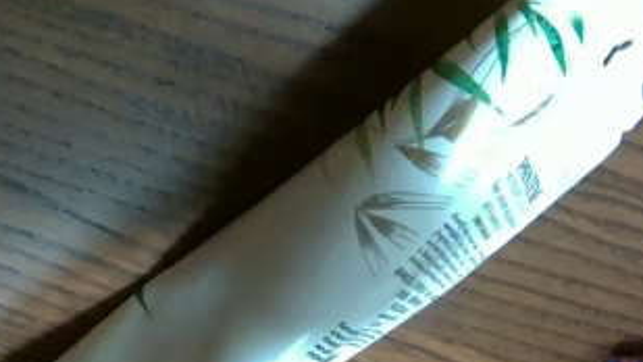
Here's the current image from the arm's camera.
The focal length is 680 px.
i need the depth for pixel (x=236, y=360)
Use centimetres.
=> About 13.6cm
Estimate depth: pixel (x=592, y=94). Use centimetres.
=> About 14.9cm
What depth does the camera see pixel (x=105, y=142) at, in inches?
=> About 6.1in
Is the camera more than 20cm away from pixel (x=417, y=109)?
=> No
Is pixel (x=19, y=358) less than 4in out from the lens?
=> No
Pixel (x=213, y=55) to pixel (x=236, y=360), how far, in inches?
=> About 2.6in
